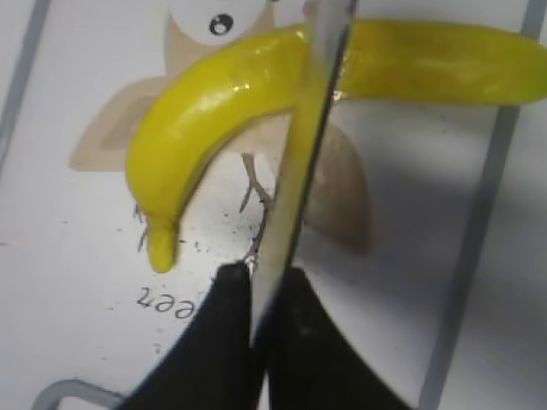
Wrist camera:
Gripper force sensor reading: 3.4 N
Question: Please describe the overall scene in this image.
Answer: A curved yellow object resembling a banana lies on a pale surface with printed drawings, lettering and grey lines. A blurred, narrow, shiny object extends across the foreground from the top of the view towards a dark shape at the bottom.

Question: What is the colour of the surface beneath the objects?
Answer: The surface is mostly white.

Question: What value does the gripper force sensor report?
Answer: It reports 3.4 N.

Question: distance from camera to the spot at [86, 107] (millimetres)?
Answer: Around 267 mm.

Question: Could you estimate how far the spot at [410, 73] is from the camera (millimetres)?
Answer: 221 mm.

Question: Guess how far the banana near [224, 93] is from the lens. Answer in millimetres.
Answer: 225 mm or so.

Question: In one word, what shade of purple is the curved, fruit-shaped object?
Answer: Yellow.

